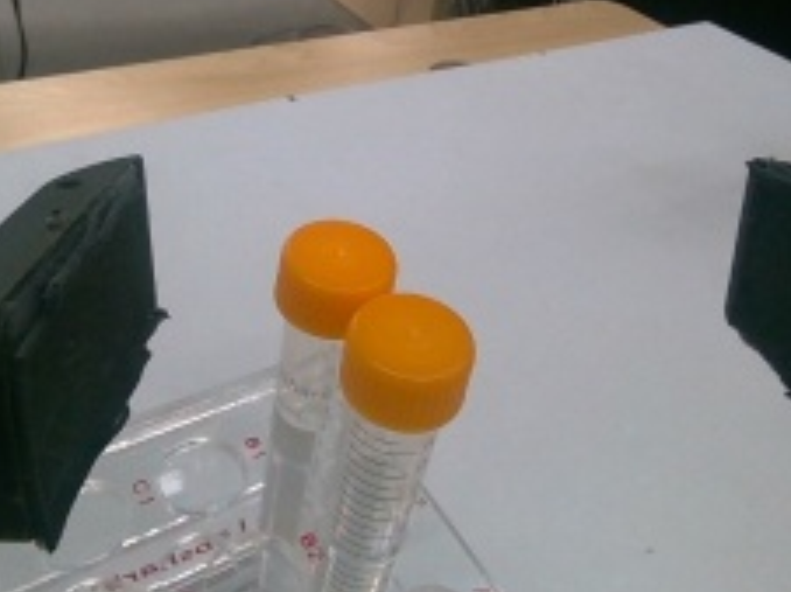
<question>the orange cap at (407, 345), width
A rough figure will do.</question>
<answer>2 centimetres.</answer>
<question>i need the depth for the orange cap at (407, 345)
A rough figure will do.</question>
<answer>12 centimetres.</answer>
